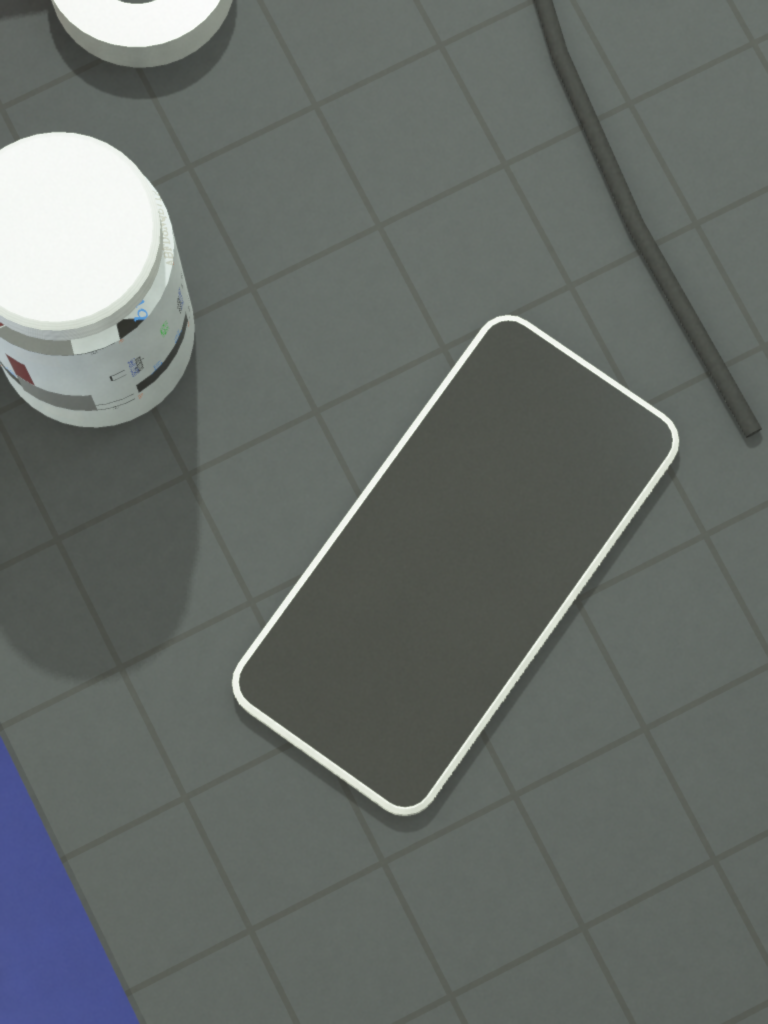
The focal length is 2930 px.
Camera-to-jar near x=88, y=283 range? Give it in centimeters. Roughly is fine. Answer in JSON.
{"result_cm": 81}

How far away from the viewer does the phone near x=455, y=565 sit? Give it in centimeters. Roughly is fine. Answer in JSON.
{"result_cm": 91}

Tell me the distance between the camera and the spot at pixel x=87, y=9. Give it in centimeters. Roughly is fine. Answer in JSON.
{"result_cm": 93}

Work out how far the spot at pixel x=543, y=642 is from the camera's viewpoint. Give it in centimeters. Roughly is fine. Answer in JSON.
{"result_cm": 90}

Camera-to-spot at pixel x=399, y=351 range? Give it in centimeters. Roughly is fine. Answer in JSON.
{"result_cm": 93}

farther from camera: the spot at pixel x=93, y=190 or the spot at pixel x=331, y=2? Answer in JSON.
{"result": "spot at pixel x=331, y=2"}

